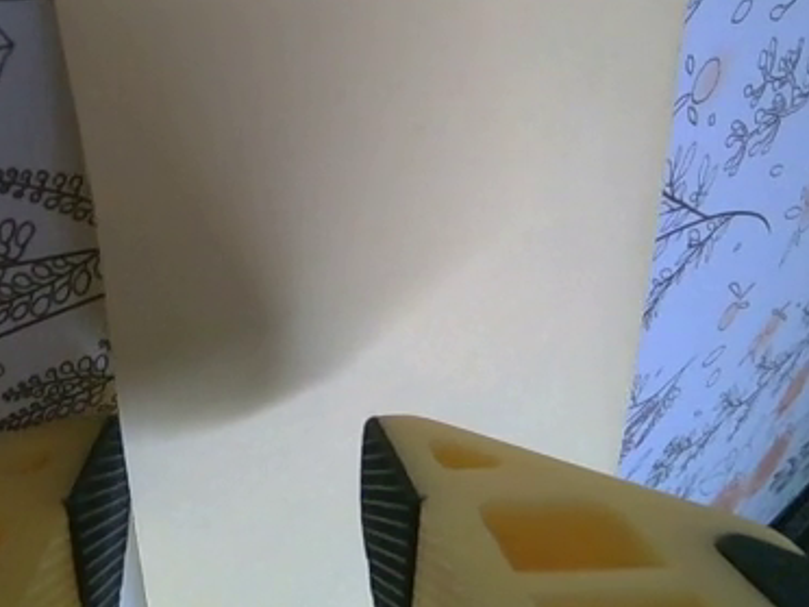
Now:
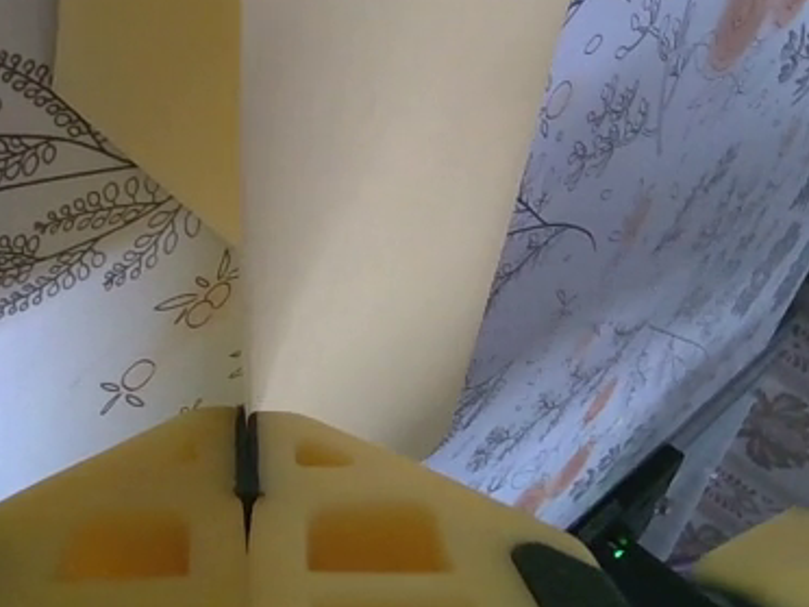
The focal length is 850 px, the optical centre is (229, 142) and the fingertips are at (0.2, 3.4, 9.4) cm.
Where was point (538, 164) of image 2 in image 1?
[689, 155]
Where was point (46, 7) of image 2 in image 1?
[65, 112]
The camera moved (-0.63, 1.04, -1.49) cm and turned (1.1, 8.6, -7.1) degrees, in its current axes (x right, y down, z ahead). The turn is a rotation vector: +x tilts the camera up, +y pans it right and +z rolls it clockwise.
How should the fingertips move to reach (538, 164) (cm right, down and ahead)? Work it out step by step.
Match in image 1: (689, 155)
Lens distortion: small
Without the rotation = (689, 155) rotated by (-1.1, -8.6, 7.1) degrees = (530, 216)
Disparity in y = 216 − 164 = 52 px
Pixels from centre = 216 − 142 = 74 px
Depth = (focal length × move down − pixels from centre × move ahead) / disparity = (850 × 1.04 − 74 × (-1.49)) / 52 = (884 − (-110.26)) / 52 = 994.26 / 52 = 19.1 cm
Right of the camera = (x − centre x) × depth / focal length = (538 − 229) × 19.1 / 850 = 6.9 cm
Down from the camera = (y − centre y) × depth / focal length = (164 − 142) × 19.1 / 850 = 0.5 cm
Offset = (right, down, depth) − fingertips = (6.9, 0.5, 19.1) − (0.2, 3.4, 9.4) = (6.7, -2.9, 9.7) cm
Is that point where the fingertips would close? no
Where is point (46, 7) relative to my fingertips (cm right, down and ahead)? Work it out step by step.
Match in image 1: (65, 112)
Lens distortion: small
Without the rotation = (65, 112) rotated by (-1.1, -8.6, 7.1) degrees = (-68, 98)
Disparity in x = -68 − 46 = -114 px
Pixels from centre = -68 − 229 = -297 px
Depth = (focal length × move right − pixels from centre × move ahead) / disparity = (850 × (-0.63) − (-297) × (-1.49)) / (-114) = (-535.5 − 442.53) / (-114) = -978.03 / (-114) = 8.6 cm
Right of the camera = (x − centre x) × depth / focal length = (46 − 229) × 8.6 / 850 = -1.9 cm
Down from the camera = (y − centre y) × depth / focal length = (7 − 142) × 8.6 / 850 = -1.4 cm
Offset = (right, down, depth) − fingertips = (-1.9, -1.4, 8.6) − (0.2, 3.4, 9.4) = (-2.1, -4.8, -0.8) cm
Is that point where the fingertips would close? no
